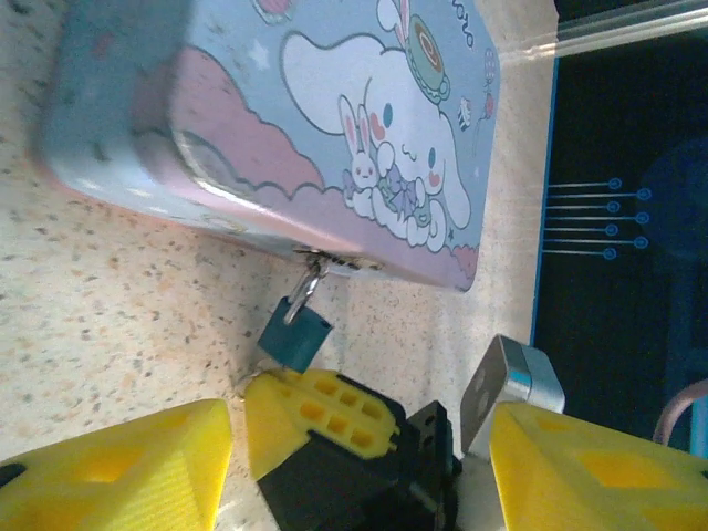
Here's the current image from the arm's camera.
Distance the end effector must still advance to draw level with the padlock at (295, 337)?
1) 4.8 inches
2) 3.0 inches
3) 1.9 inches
2

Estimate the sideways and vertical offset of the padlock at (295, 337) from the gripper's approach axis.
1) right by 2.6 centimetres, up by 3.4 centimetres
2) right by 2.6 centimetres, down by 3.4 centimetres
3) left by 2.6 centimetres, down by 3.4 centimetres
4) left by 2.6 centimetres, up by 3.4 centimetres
3

